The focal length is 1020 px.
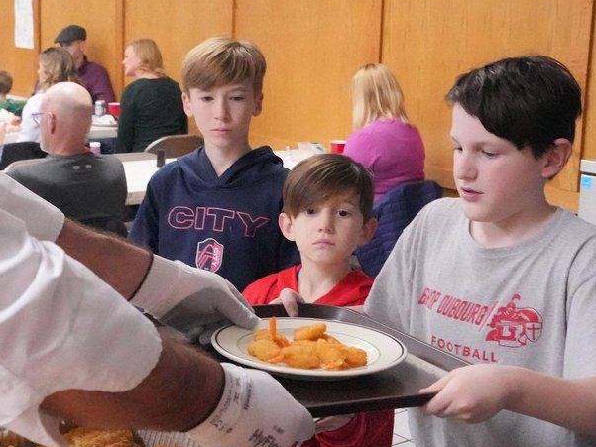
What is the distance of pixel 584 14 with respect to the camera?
14.6ft

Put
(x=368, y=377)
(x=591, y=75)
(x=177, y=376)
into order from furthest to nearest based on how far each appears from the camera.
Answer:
(x=591, y=75) → (x=368, y=377) → (x=177, y=376)

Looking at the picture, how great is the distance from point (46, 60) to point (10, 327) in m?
5.04

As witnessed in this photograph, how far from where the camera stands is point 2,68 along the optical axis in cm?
839

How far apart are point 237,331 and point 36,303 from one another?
817 millimetres

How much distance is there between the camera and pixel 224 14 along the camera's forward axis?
6.14 meters

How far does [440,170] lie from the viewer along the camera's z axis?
5079 millimetres

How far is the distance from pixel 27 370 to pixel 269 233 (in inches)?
67.5

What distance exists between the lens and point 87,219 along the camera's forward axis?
3.35m

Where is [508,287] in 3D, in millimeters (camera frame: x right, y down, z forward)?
(349, 110, 1802)

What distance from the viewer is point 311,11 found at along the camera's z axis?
18.4ft

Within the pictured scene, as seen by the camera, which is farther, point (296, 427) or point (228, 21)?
point (228, 21)

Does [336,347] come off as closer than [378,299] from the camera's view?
Yes

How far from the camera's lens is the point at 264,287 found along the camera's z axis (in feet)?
7.61

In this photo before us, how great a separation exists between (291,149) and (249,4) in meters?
1.25

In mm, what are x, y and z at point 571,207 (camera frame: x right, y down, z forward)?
(1123, -65, 4491)

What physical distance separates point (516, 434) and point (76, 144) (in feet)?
6.74

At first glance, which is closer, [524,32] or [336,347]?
[336,347]

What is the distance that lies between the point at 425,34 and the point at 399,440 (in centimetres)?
214

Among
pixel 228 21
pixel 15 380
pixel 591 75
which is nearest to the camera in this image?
pixel 15 380

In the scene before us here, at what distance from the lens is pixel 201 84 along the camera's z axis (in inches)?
108

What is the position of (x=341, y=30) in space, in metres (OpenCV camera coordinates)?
(0.22, -1.02, 5.47)

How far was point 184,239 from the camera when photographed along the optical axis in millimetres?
2654
